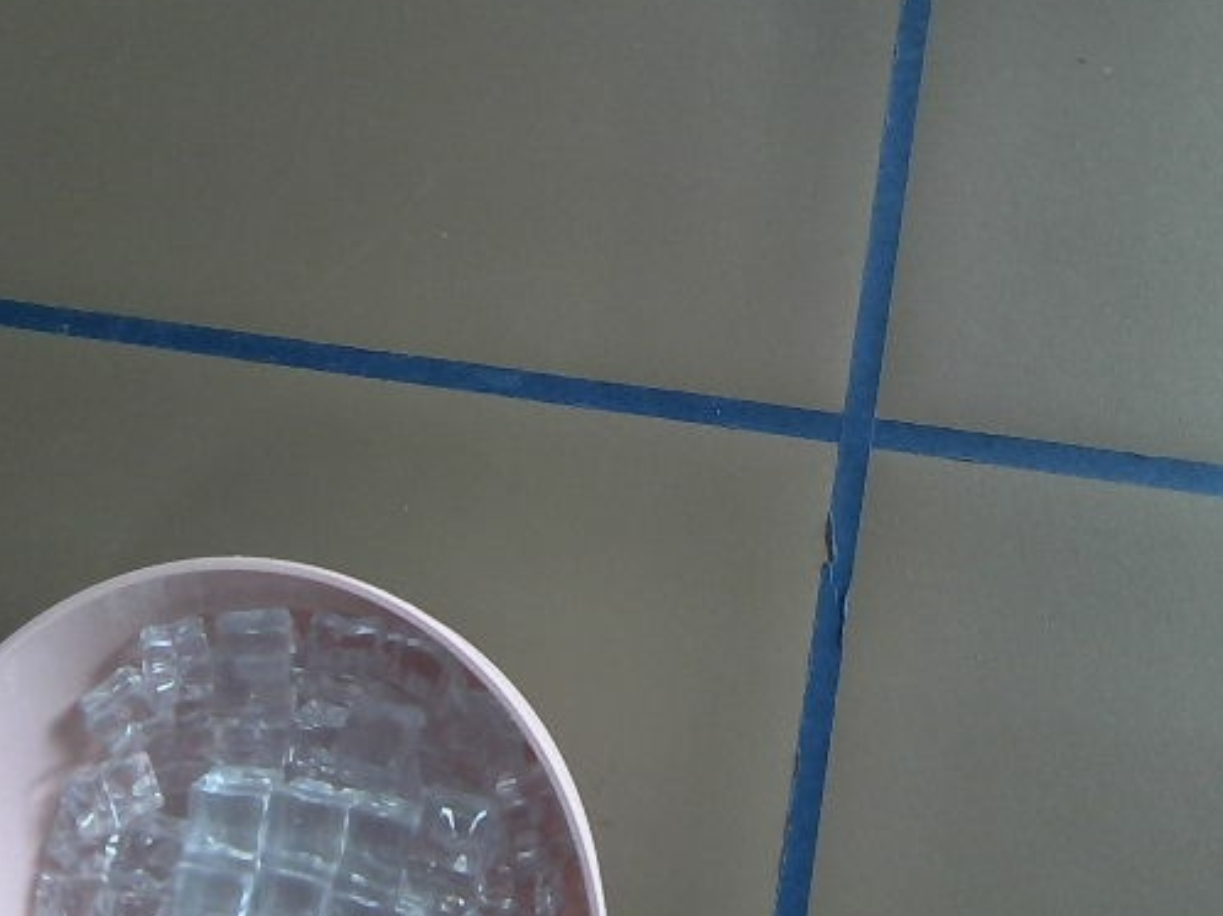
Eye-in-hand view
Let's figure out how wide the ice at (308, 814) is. Roughly 0.022 m.
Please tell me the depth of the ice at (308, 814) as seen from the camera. The ice at (308, 814) sits about 0.331 m away.
